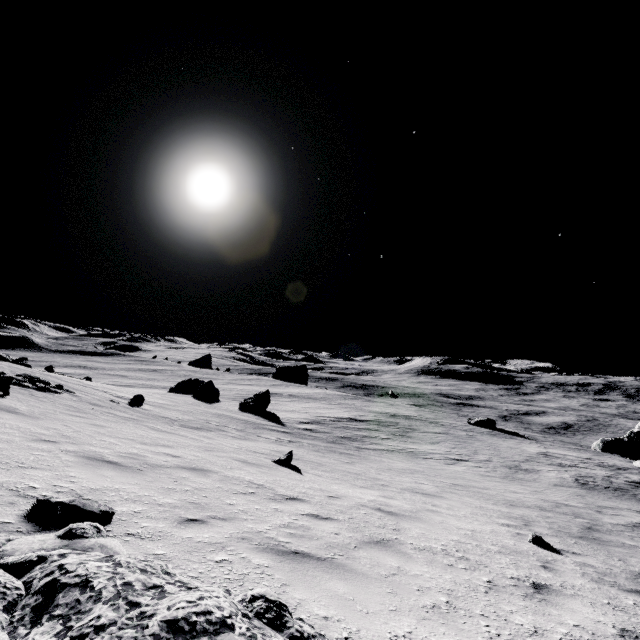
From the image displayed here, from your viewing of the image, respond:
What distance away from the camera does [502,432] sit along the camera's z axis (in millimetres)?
36906

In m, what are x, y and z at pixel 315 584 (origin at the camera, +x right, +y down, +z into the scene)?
(-0.04, 2.57, 3.11)

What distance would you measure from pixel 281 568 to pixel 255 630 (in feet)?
5.52

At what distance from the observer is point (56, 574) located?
6.40ft

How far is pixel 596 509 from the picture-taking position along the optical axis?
1269 centimetres

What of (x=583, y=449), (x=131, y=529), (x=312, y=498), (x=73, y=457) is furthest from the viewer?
(x=583, y=449)

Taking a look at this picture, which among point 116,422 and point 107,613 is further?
point 116,422

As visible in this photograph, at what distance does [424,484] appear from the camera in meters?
12.5

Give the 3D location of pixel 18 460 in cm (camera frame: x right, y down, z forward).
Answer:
(-437, 204, 464)

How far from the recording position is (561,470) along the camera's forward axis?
812 inches

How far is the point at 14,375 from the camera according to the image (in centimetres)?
1362

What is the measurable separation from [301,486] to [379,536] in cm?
311

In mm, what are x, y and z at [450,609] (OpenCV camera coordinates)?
(1324, 2937, 3246)

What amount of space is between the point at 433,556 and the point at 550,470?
2087 cm

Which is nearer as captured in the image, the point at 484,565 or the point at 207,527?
the point at 207,527

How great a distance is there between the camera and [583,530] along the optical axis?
947 centimetres

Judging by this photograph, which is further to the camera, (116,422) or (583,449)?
(583,449)

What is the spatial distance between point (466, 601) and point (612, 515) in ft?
44.1

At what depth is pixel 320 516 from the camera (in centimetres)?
564

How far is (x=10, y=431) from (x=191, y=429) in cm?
821

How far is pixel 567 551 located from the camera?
7086 mm

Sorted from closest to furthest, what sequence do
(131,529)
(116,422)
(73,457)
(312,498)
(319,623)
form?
(319,623), (131,529), (73,457), (312,498), (116,422)

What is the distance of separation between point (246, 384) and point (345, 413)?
41.7 meters
